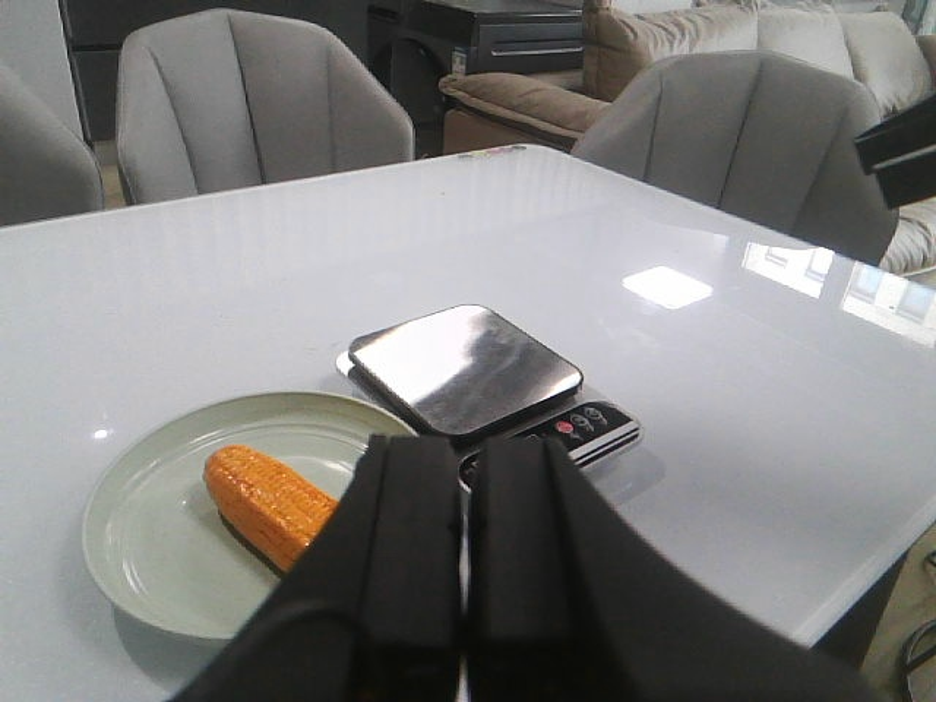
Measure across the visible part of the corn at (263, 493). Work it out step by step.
Physical size: about 4.7 cm
Edges: (233, 532), (287, 465)
Size in the image = sqrt((287 - 233)^2 + (532 - 465)^2) = 86 px
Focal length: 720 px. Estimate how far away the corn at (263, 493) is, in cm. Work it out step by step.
Distance from the camera = focal length * physical size / size in the image = 720 * 4.7 / 86 = 39.3 cm
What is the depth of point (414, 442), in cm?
10.8
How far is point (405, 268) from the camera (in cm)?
76.0
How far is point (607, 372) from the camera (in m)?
0.609
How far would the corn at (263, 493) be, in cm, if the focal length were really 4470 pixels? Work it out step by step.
Distance from the camera = focal length * physical size / size in the image = 4470 * 4.7 / 86 = 244.3 cm
